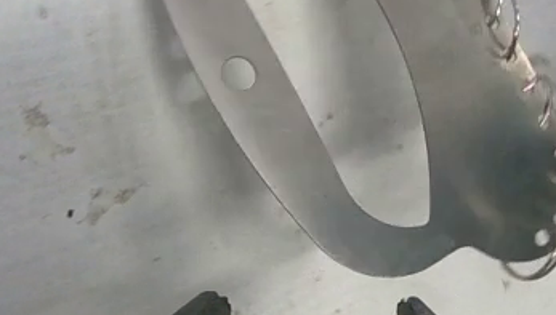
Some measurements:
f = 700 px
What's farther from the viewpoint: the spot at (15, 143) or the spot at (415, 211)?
I think the spot at (415, 211).
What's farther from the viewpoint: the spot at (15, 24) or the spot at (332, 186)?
I think the spot at (332, 186).
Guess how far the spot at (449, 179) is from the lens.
The depth is 16.9 cm.
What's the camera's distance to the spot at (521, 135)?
Roughly 16.6 cm.
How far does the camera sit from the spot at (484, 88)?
Somewhere near 16.7 cm.
